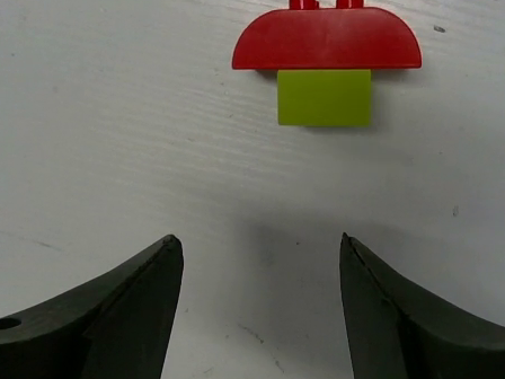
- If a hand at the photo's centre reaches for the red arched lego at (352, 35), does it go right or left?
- Right
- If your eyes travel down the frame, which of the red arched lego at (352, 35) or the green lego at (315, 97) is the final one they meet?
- The green lego
